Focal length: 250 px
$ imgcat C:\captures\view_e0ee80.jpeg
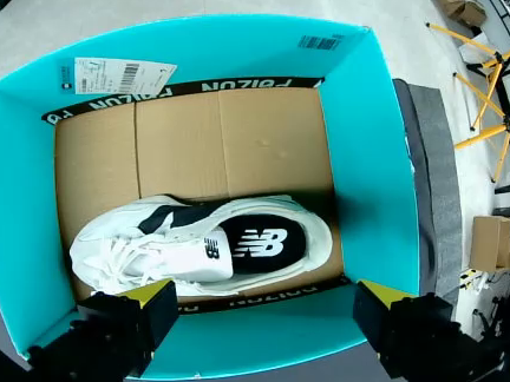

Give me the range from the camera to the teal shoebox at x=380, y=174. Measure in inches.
9 inches

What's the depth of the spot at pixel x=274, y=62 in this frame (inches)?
10 inches

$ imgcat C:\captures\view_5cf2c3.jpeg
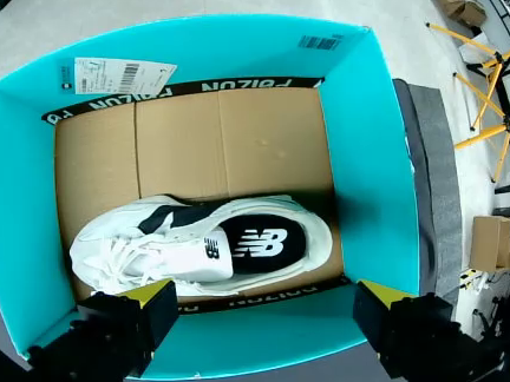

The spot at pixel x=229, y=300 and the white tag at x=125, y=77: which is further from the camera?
The spot at pixel x=229, y=300

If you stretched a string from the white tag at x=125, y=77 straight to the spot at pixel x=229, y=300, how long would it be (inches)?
11 inches

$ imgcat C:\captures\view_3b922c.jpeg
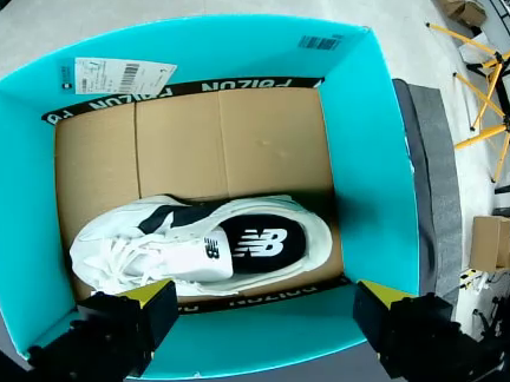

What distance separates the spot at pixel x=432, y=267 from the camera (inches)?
14 inches

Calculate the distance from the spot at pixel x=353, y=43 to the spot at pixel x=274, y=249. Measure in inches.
9 inches

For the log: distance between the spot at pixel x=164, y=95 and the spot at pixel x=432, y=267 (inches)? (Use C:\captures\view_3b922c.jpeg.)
20 inches

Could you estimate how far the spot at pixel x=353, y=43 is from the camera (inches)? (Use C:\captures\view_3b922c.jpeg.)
8 inches

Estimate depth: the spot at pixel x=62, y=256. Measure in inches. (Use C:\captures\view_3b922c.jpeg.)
10 inches

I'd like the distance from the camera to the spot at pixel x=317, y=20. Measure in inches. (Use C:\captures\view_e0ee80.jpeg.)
7 inches

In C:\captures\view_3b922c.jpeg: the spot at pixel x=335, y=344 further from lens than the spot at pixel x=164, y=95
No

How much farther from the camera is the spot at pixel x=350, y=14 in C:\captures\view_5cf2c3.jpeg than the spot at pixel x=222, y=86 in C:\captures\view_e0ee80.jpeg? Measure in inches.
37 inches

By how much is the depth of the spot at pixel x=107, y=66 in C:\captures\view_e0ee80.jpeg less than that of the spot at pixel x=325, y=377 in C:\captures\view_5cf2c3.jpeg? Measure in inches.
5 inches

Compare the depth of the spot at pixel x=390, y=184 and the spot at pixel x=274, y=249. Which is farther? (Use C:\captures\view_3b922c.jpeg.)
The spot at pixel x=274, y=249

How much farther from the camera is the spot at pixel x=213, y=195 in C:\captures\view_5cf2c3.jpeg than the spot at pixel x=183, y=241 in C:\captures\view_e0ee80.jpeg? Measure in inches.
4 inches

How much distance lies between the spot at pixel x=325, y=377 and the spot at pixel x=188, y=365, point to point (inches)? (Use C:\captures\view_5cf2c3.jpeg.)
11 inches

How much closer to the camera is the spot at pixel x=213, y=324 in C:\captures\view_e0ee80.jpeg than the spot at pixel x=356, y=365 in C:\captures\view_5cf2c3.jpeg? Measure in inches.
4 inches

